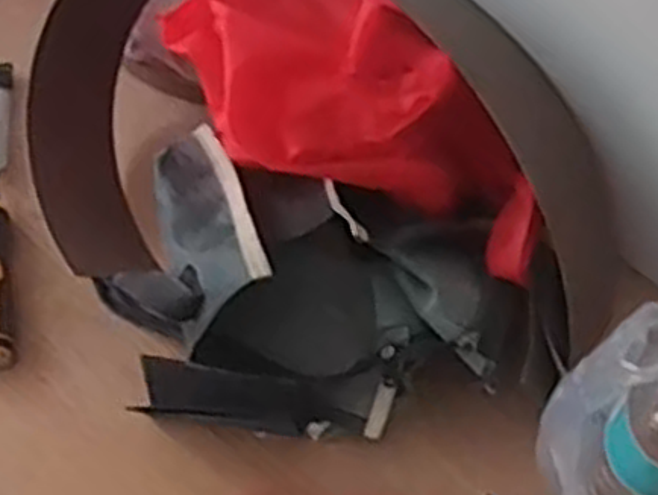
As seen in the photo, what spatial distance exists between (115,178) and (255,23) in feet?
0.686

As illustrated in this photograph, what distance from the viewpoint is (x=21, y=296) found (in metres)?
0.795

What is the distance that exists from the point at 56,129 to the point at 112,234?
9.1 cm

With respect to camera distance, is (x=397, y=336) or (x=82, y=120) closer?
(x=397, y=336)

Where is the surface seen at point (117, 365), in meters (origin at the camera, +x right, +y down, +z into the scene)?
(-0.155, 0.087, 0.772)

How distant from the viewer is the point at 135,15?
2.781 ft

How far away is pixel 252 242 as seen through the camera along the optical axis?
26.63 inches

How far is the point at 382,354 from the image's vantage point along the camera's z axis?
704mm

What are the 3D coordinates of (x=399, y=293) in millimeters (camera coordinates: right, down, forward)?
(49, 32, 716)

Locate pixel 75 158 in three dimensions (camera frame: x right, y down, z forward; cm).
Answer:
(-19.7, -6.9, 82.9)

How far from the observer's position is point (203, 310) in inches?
26.98

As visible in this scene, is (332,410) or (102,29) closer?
(332,410)

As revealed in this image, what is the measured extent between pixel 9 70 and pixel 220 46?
0.956 feet

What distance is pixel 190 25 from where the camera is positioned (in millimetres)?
708

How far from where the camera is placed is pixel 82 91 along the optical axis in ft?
2.730

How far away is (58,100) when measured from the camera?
0.815 meters

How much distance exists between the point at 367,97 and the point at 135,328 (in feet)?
0.825

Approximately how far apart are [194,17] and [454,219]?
227 mm

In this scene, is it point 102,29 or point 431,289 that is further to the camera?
point 102,29

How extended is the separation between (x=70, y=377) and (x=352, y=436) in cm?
21.4

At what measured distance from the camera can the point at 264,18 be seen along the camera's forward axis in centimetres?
71.1
